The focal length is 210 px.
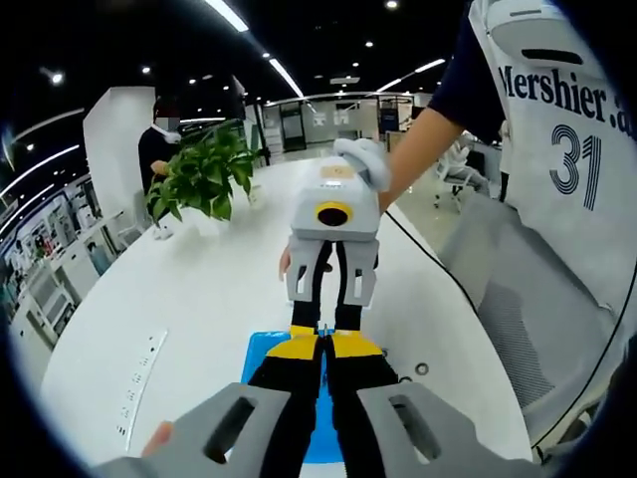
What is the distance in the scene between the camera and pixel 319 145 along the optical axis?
551.6cm

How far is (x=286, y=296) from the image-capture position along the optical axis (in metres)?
0.38

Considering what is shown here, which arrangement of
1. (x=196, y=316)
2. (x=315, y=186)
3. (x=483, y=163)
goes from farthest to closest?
(x=483, y=163) → (x=196, y=316) → (x=315, y=186)

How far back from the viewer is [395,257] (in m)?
0.44

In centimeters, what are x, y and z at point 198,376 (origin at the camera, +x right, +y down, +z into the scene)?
(-18.8, 21.2, 23.3)

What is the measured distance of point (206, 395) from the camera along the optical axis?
0.680 ft

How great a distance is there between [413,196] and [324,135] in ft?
12.54

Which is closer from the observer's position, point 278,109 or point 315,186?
point 315,186

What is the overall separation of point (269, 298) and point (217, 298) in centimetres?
11.9

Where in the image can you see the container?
[261,351]

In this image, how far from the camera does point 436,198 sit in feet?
8.11

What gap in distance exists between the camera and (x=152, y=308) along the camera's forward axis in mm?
365

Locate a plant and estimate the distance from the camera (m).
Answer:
[204, 174], 0.479 m

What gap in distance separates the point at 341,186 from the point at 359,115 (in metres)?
6.23

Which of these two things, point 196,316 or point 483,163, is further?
point 483,163

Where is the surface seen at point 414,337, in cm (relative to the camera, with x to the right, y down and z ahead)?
(14.1, 14.4, 26.7)

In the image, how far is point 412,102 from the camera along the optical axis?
4747 mm

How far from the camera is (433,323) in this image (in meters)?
0.28

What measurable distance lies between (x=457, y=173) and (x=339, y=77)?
4.29 meters
